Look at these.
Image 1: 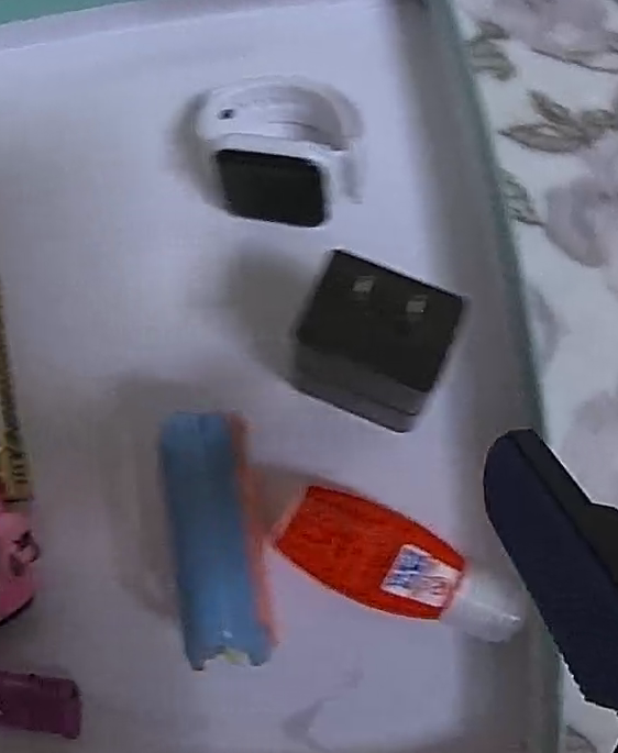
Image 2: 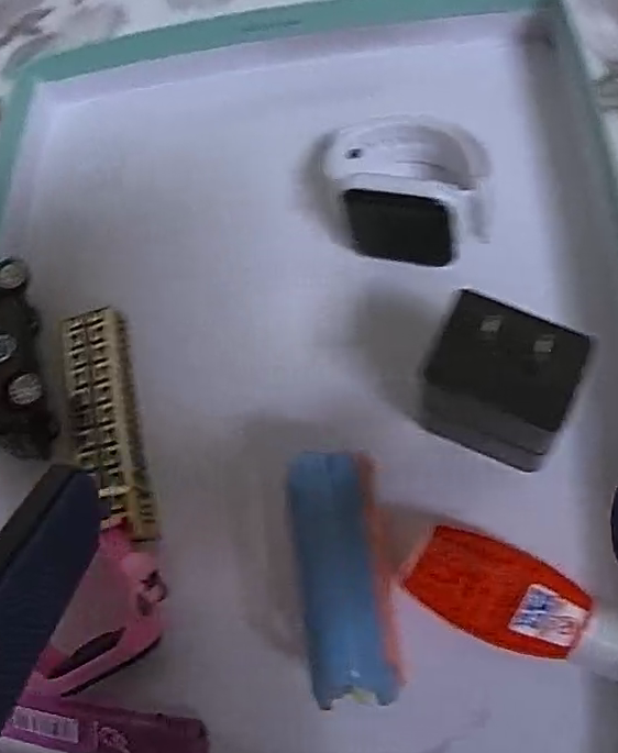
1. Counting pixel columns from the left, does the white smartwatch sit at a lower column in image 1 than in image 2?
yes
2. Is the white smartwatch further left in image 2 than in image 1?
no
